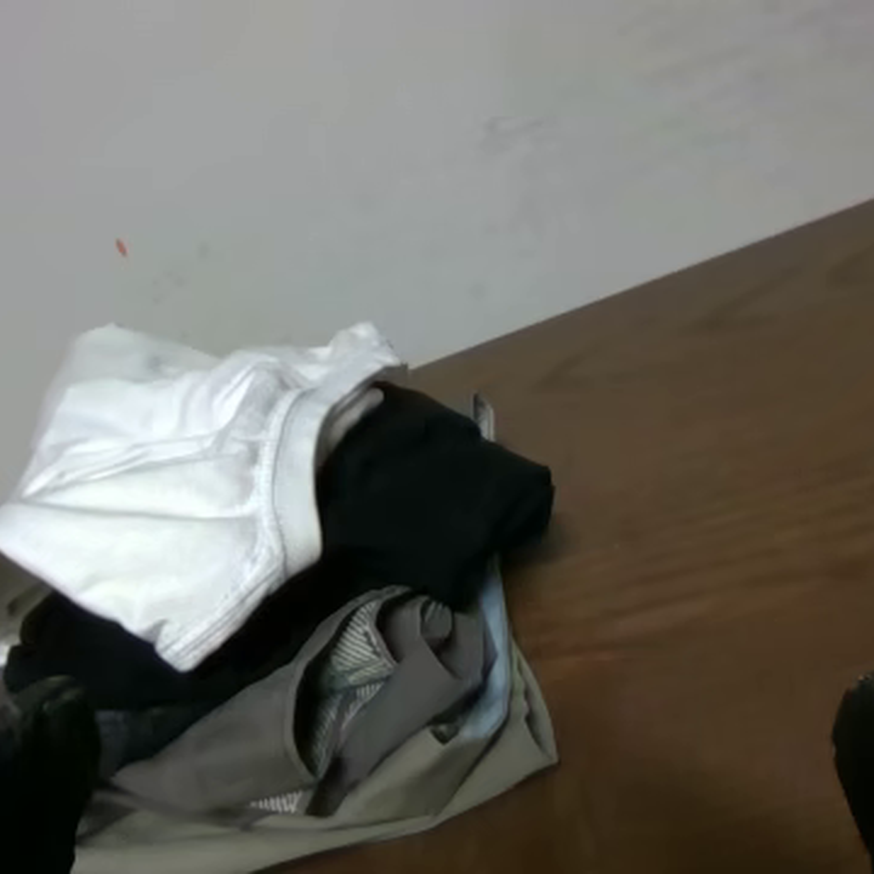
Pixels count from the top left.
[request] What distance lies between the fabric at (433, 501) and the tips of the gripper?
[reply] 21.5 centimeters
[request] tool tip to the white garment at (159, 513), distance please
[reply] 21.9 centimeters
